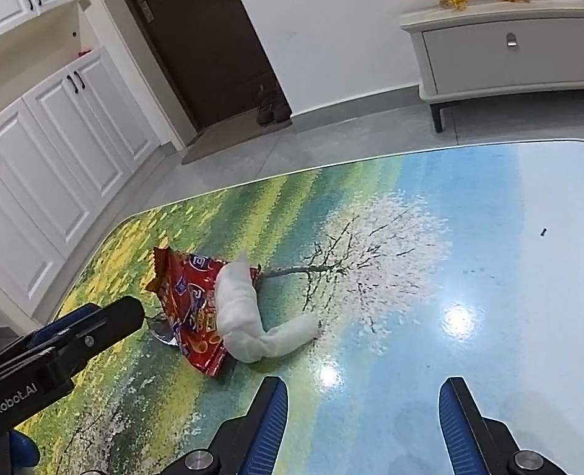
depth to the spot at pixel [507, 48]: 1.0 m.
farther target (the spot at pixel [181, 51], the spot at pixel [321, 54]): The spot at pixel [181, 51].
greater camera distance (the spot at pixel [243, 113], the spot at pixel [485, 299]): The spot at pixel [243, 113].
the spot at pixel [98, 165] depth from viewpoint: 2.0 m.
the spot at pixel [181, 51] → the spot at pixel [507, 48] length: 2.0 m.
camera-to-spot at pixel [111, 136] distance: 2.1 m.
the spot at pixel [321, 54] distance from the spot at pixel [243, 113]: 1.0 m.
